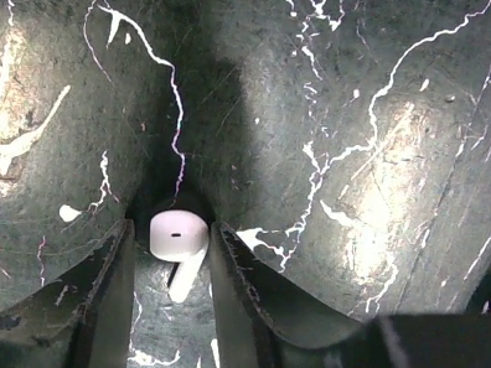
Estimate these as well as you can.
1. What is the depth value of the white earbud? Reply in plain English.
Maybe 6 inches.
